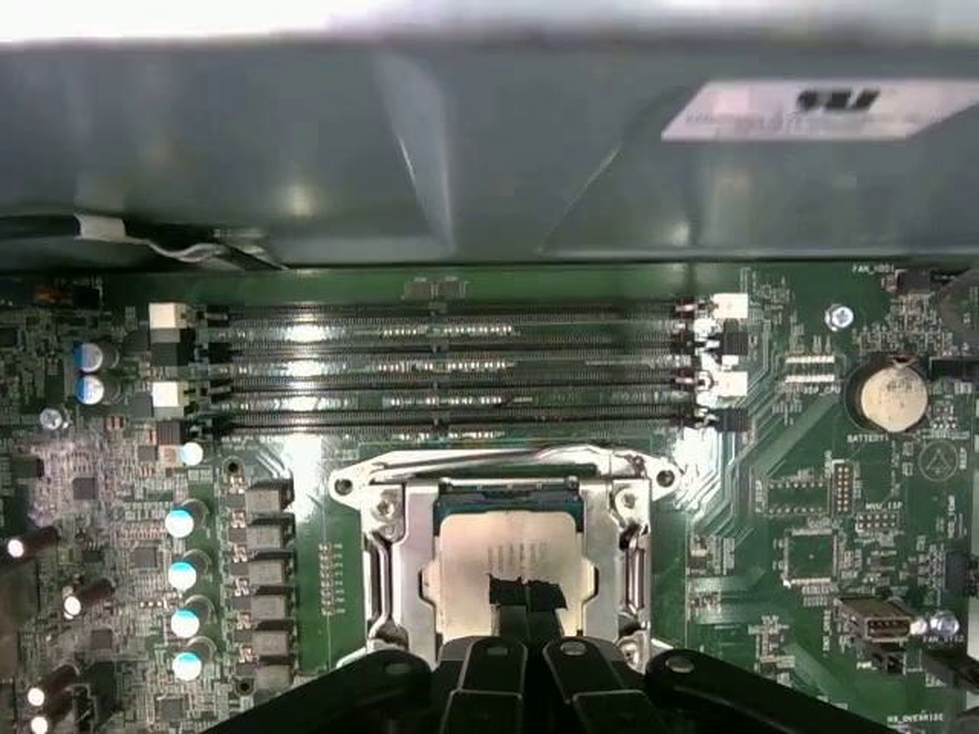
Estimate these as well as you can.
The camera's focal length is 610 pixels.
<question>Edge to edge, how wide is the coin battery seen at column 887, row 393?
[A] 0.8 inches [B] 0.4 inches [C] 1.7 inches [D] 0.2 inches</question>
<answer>A</answer>
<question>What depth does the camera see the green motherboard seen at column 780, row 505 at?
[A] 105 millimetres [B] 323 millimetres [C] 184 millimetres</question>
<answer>C</answer>
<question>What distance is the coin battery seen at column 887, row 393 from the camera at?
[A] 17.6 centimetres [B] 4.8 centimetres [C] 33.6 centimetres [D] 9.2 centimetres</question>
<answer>A</answer>
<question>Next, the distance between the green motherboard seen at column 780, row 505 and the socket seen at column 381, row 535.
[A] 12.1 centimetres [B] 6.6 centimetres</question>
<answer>A</answer>
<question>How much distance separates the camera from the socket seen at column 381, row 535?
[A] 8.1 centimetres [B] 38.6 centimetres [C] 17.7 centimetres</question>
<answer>C</answer>
